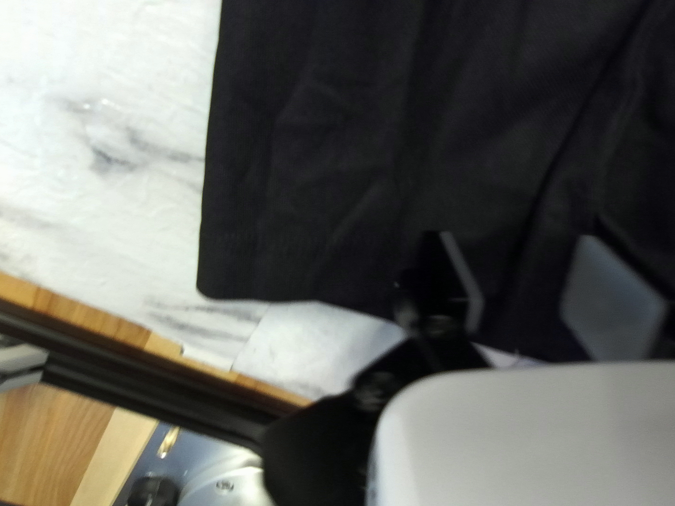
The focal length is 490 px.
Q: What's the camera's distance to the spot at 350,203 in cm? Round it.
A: 17 cm
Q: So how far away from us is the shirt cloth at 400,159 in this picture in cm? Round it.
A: 17 cm
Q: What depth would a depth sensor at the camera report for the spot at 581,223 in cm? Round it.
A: 18 cm
